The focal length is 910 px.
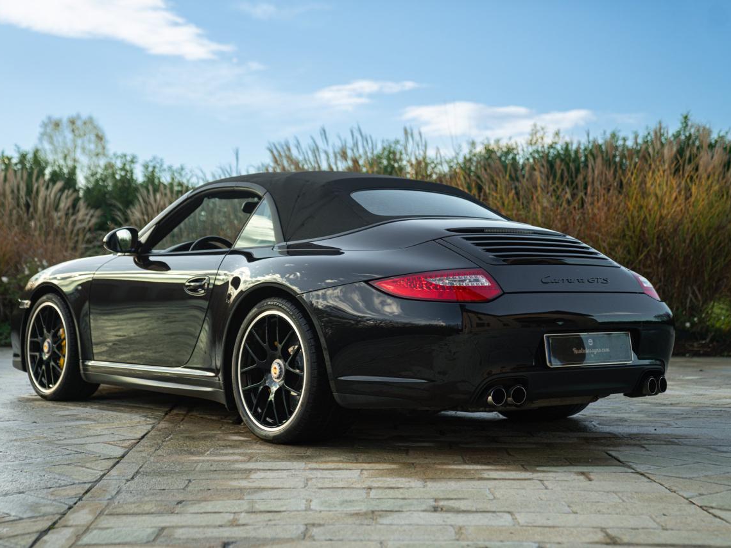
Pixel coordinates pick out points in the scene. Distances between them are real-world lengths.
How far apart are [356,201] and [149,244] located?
5.19 ft

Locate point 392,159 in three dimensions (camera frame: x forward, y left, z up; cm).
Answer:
(1232, -36, 155)

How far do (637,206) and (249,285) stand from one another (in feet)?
21.6

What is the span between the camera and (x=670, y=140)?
10837 mm

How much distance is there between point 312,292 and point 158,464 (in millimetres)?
1008

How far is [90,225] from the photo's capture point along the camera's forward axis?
13599 mm

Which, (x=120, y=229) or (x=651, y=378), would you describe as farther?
(x=120, y=229)

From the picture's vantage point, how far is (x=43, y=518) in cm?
309

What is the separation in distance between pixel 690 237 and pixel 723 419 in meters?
4.99

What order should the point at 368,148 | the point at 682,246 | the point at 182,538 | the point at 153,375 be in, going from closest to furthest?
the point at 182,538 < the point at 153,375 < the point at 682,246 < the point at 368,148

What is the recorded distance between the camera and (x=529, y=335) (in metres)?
3.85

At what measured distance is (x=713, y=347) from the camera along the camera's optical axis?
1004 centimetres

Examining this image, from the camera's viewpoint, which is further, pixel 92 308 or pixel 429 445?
pixel 92 308

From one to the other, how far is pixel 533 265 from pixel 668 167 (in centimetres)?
700

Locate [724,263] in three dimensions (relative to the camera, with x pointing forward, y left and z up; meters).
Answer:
(9.99, -3.92, 0.12)

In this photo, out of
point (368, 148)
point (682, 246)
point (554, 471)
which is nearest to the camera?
point (554, 471)

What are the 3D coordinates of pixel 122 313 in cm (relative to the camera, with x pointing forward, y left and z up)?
(545, 145, -24)

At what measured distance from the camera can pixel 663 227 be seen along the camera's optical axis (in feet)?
32.5

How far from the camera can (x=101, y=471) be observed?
3.83 meters

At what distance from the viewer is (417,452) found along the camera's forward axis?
423 centimetres

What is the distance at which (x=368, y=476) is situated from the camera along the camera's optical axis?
3.70 metres

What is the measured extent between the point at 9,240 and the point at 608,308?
9619mm

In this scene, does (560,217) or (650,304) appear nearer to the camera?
(650,304)
